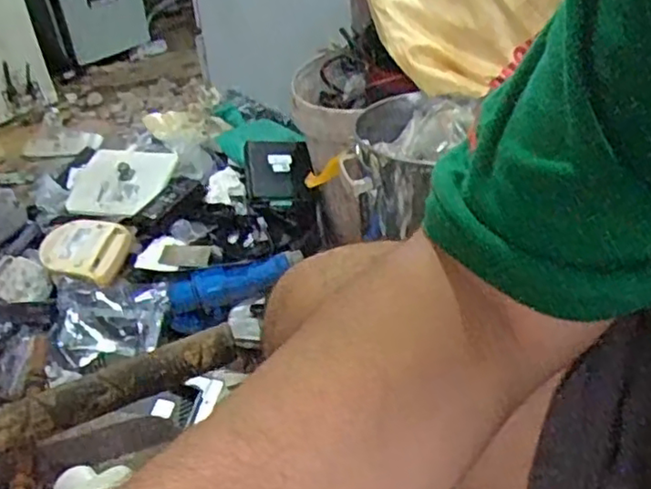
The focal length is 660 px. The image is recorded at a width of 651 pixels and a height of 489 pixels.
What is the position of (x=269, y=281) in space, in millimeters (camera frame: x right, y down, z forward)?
(-96, 63, 1132)

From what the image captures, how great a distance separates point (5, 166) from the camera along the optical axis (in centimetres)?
182.6

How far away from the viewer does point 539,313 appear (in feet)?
0.95

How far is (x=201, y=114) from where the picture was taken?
1.47 metres

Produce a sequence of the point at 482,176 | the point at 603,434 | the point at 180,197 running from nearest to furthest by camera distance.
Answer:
the point at 482,176 < the point at 603,434 < the point at 180,197

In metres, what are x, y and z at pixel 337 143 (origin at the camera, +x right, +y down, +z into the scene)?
(0.021, -0.172, 1.127)

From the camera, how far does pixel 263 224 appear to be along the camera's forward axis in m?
1.22

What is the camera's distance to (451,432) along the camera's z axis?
27.8cm

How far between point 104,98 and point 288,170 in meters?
1.19

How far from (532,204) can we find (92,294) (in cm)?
96.5

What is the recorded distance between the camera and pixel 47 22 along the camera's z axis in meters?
2.36

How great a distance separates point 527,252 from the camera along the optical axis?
27.6 centimetres

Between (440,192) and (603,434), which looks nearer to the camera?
(440,192)

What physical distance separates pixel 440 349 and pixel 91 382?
0.32 meters

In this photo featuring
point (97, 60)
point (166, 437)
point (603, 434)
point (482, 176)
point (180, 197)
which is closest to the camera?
point (482, 176)

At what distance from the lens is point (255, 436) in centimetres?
24.3

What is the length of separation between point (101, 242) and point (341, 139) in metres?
0.45

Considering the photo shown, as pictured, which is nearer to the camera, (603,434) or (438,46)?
(603,434)

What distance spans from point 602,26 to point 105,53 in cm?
263.8

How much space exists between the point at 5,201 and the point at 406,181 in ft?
3.19

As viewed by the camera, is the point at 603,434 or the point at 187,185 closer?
the point at 603,434

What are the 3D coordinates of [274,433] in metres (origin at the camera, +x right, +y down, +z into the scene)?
(-0.019, 0.070, 0.245)

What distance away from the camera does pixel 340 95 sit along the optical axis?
4.122 ft
